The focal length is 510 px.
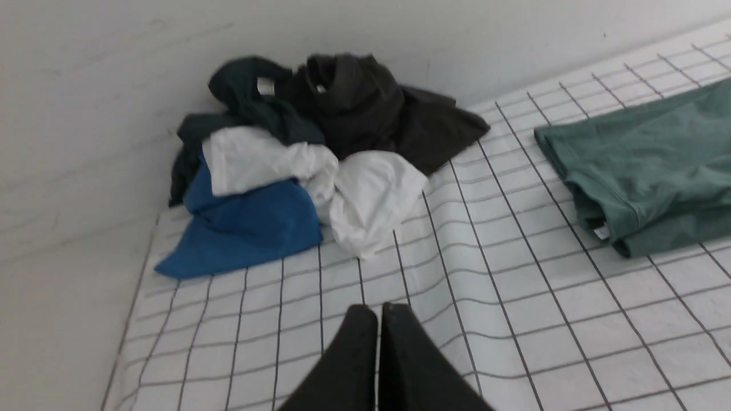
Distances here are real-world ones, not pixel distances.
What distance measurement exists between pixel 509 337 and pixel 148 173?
62.3 centimetres

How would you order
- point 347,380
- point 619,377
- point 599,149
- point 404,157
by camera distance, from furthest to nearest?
1. point 404,157
2. point 599,149
3. point 619,377
4. point 347,380

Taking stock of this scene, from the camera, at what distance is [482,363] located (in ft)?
1.435

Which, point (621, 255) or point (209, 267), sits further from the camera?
point (209, 267)

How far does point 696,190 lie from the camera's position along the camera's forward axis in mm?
466

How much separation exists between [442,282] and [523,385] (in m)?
0.135

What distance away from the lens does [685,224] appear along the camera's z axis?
47.3 cm

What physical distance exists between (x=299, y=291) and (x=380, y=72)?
0.302 metres

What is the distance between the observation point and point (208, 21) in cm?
70.1

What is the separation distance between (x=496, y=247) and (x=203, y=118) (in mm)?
426

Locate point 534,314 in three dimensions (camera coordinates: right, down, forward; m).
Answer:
(0.154, 0.095, 0.478)

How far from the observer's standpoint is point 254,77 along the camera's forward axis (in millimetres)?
719

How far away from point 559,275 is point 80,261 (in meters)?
0.708

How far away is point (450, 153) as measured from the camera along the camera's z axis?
699mm

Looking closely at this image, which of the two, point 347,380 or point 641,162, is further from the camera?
point 641,162

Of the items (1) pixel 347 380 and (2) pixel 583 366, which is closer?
(1) pixel 347 380

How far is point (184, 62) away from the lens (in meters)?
0.730

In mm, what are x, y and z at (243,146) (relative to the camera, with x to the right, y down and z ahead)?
(-159, -85, 662)

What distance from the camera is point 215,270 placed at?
663 mm

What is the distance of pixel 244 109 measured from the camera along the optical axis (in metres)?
0.692

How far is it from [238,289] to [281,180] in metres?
0.145

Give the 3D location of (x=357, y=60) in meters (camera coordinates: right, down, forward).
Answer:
(-0.013, -0.201, 0.683)

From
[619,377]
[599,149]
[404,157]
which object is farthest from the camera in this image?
[404,157]
